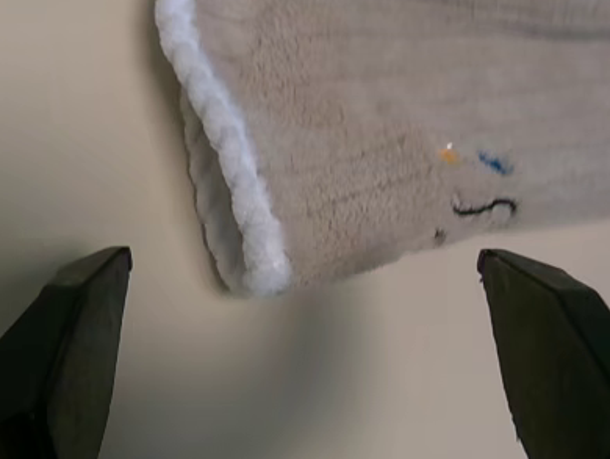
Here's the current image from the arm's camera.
**Question:** If I'm looking through this camera, how far away is the spot at <362, 221>?
**Answer:** 15.7 centimeters.

**Question:** what is the distance from camera to the spot at <454, 439> minus the distance to the spot at <127, 351>
**Answer:** 3.9 centimeters.

**Question:** nearer the camera? the spot at <556, 353> or the spot at <160, 60>
**Answer:** The spot at <556, 353>.

**Question:** What's the difference between how far the spot at <601, 13> is and how far the spot at <158, 108> is from the camera?
**Answer:** 8.4 centimeters.

**Question:** Give me the direct distance from the spot at <601, 13> to the spot at <127, 351>.
**Answer:** 22.4 centimeters.

**Question:** If you measured straight from the spot at <158, 108> to the spot at <454, 439> with a ruler, what would you get?
**Answer:** 12.7 centimeters.

**Question:** Not the pixel distance, the real one: how far is the spot at <160, 60> from the spot at <362, 221>?
**Answer:** 7.3 centimeters.

